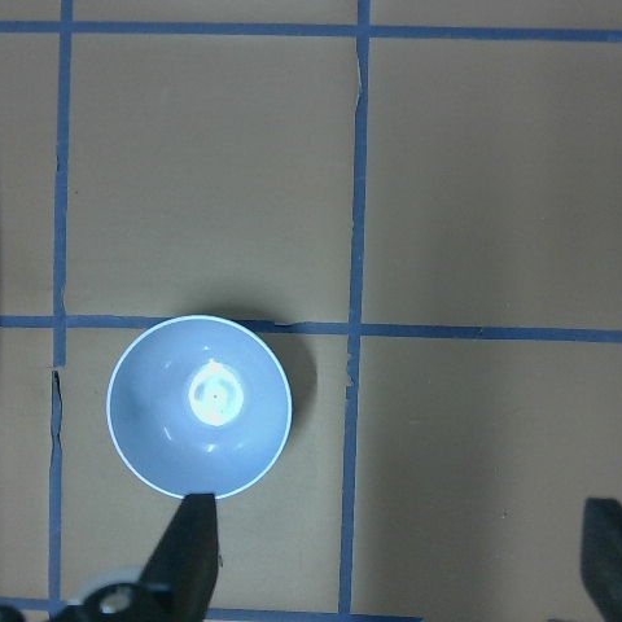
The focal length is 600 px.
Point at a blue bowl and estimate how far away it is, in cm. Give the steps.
Pixel: (198, 389)
Edge pixels: (106, 403), (290, 409)
Size in the image = sqrt((290 - 106)^2 + (409 - 403)^2) = 184 px
Physical size ≈ 13.6 cm
Distance = focal length * physical size / size in the image = 600 * 13.6 / 184 = 44.3 cm
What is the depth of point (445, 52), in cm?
47.3
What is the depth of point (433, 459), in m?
0.487
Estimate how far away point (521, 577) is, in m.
0.488
